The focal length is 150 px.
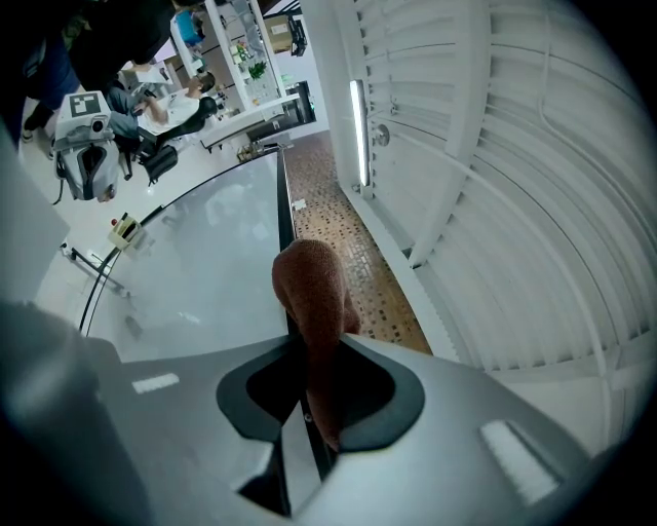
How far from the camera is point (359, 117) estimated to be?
3.658 feet

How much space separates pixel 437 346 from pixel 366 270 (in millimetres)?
1096

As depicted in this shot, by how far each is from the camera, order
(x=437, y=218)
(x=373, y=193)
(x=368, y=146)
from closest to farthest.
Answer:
(x=437, y=218), (x=368, y=146), (x=373, y=193)

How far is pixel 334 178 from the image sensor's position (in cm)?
294.2

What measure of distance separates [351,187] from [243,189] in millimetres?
2678

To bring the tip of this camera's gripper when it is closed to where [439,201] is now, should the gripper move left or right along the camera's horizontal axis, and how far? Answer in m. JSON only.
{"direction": "right", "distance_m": 0.846}

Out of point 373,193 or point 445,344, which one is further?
point 373,193

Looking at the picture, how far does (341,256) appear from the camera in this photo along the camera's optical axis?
6.317 ft

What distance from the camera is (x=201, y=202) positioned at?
33.1 centimetres

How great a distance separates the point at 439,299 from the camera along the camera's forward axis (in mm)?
1466

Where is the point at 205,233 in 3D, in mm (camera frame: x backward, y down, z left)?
(-240, -46, 216)

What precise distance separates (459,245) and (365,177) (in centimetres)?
117.8

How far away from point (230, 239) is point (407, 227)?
204.0cm

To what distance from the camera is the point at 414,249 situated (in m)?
1.51

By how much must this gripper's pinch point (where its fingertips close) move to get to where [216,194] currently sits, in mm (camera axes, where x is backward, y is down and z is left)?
(-227, -217, 271)

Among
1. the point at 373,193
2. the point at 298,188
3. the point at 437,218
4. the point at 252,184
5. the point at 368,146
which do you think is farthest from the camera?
the point at 298,188

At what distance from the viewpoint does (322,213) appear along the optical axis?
2.41 meters

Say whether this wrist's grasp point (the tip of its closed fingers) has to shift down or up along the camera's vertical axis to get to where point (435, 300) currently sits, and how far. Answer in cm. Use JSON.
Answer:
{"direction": "down", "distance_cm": 40.3}

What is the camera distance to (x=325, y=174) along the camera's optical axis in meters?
3.08

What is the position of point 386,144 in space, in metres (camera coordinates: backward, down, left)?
(-1.049, -0.928, -0.496)

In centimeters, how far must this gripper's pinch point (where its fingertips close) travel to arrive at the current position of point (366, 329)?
155.0

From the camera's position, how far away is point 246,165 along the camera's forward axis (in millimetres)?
402

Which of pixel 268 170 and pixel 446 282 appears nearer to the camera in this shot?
pixel 268 170

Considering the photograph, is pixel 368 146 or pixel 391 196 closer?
pixel 368 146

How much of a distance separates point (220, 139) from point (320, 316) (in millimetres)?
3704

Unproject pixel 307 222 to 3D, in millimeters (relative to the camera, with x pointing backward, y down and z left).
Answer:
(-2354, -564, 274)

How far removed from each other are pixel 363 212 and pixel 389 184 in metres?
0.55
